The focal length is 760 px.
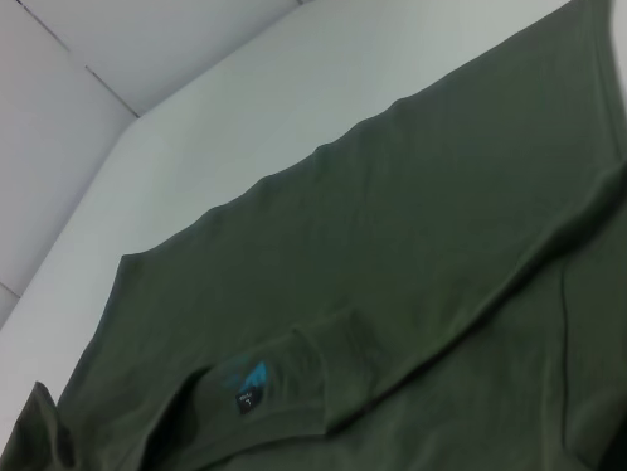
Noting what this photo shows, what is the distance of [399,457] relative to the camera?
358 mm

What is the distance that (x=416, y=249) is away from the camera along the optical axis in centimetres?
46.6

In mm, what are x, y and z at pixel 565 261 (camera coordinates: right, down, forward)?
(120, 12, 365)

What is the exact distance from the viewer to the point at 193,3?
105.5 cm

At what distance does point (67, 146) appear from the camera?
1154mm

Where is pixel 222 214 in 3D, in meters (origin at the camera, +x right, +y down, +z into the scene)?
(-0.086, -0.020, 0.716)

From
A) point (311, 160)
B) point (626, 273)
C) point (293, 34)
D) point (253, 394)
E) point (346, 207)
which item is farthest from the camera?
point (293, 34)

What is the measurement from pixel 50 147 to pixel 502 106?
0.809 meters

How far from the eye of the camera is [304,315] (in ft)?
1.646

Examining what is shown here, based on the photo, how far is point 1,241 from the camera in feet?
3.410

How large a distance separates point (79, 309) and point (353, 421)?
50.7 cm

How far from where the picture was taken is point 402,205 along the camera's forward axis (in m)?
0.510

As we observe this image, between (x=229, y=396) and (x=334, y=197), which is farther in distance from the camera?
(x=334, y=197)

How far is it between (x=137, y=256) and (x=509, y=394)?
20.99 inches

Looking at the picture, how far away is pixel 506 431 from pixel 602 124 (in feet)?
0.629

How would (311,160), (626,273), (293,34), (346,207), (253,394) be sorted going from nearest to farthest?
(626,273) < (253,394) < (346,207) < (311,160) < (293,34)

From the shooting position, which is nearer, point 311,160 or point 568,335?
point 568,335

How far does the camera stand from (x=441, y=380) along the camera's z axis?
37.5 centimetres

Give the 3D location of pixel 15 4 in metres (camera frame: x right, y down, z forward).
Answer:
(-0.444, -0.344, 1.152)

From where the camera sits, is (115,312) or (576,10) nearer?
(576,10)

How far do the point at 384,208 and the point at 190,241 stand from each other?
0.857ft

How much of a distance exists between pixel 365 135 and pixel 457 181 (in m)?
0.154

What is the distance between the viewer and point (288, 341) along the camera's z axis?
0.493m
